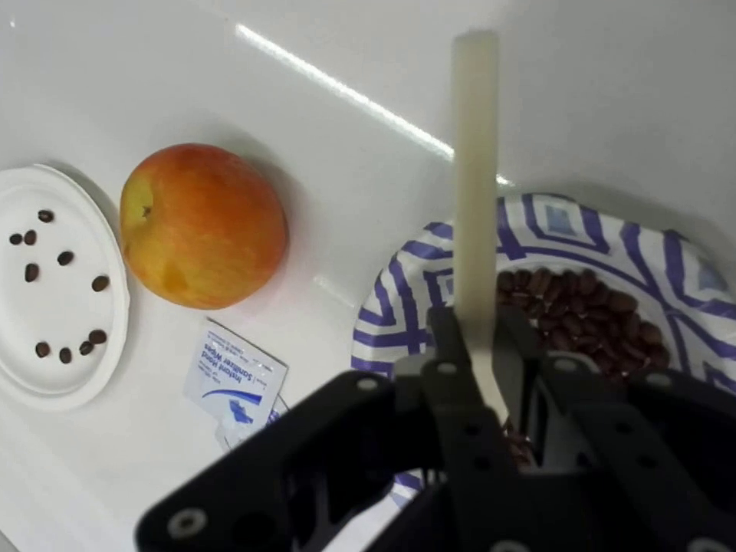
**Question:** Give an estimate of the distance between pixel 273,121 and pixel 190,386. Answer in mm.
**Answer:** roughly 158 millimetres

**Question:** Give an estimate of the distance between pixel 533,481 and pixel 619,333. Answer in mm.
**Answer:** roughly 148 millimetres

**Question:** Give an estimate of the distance between pixel 19,170 and pixel 615,188. Answer in mm.
**Answer:** roughly 345 millimetres

**Question:** How far away does pixel 615,188 sit from the point where this was shot in mm?
**Answer:** roughly 222 millimetres

**Question:** Which sits in front relative to the camera, pixel 19,170 or pixel 273,121?
**Answer:** pixel 273,121

**Question:** please estimate depth for pixel 619,333
Answer in mm.
**Answer:** roughly 221 millimetres

